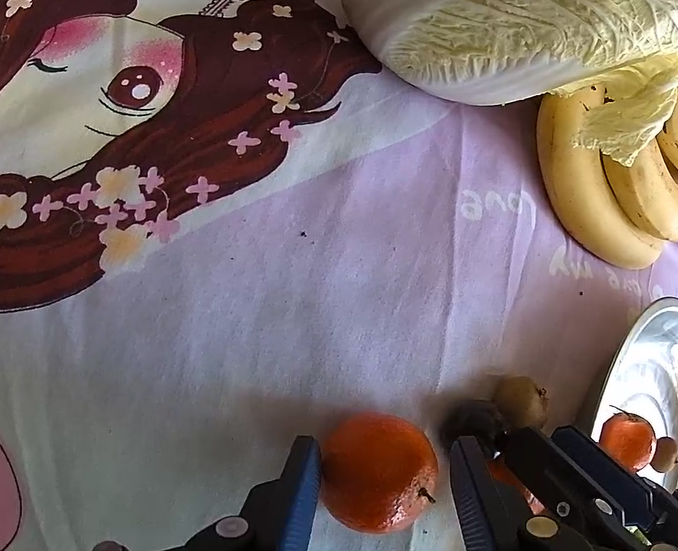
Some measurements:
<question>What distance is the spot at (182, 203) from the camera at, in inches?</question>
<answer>Looks like 5.3 inches.</answer>
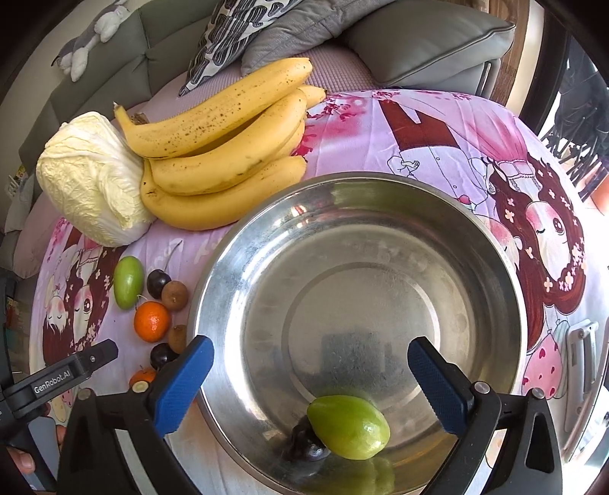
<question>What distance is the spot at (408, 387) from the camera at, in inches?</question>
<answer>Looks like 5.4 inches.</answer>
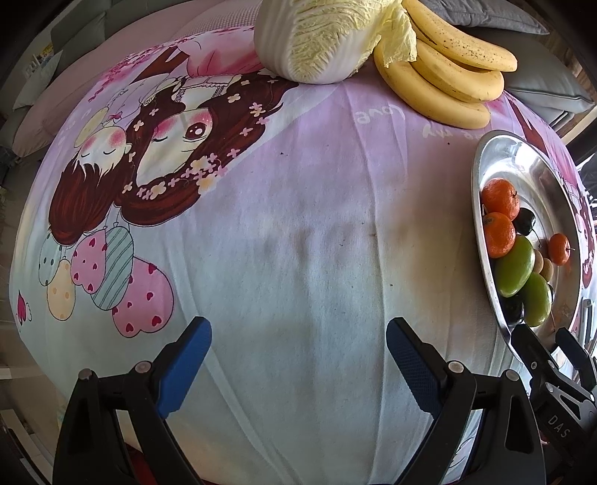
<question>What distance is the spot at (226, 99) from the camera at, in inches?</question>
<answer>Looks like 6.9 inches.</answer>
